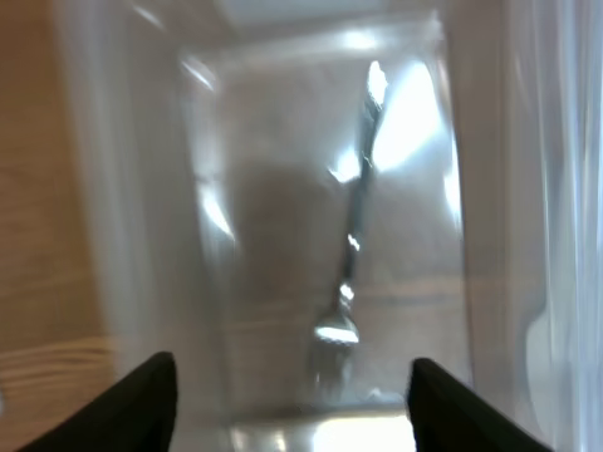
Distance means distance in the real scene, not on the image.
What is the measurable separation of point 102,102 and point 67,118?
0.026 m

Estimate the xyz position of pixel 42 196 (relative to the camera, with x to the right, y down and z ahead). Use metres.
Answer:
(-0.172, -0.020, 0.266)

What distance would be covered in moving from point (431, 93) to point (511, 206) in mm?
84

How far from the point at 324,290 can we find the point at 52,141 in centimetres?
20.2

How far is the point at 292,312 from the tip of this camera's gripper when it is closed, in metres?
0.171

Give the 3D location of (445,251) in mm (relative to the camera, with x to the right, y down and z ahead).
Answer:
(89, 16, 253)

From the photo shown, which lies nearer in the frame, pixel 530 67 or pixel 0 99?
pixel 530 67

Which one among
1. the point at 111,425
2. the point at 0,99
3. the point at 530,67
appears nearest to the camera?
the point at 111,425

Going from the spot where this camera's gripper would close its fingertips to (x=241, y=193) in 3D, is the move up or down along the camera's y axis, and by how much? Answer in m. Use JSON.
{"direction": "up", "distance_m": 0.054}

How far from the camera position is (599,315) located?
25.0 cm

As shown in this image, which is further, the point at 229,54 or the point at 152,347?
the point at 152,347

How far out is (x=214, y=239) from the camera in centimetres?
26.2

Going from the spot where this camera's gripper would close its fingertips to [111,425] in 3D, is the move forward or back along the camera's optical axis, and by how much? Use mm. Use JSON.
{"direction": "back", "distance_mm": 33}

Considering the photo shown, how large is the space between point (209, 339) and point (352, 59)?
0.654 ft

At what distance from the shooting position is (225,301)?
266 mm

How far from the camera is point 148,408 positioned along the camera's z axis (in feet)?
0.250

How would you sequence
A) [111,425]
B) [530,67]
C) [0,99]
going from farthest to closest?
[0,99]
[530,67]
[111,425]

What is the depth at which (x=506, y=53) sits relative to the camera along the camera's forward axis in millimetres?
237

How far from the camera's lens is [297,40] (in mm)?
243

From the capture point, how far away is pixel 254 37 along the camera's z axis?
0.244m

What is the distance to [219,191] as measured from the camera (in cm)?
25.8

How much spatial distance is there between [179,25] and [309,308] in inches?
7.62

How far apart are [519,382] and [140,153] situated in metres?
0.282

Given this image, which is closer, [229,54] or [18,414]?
[229,54]

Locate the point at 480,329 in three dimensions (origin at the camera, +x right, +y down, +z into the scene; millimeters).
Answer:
(113, 65, 258)

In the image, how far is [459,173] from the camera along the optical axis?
24.7cm

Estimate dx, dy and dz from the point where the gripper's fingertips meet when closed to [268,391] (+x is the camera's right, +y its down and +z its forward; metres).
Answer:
(-0.020, 0.077, 0.177)
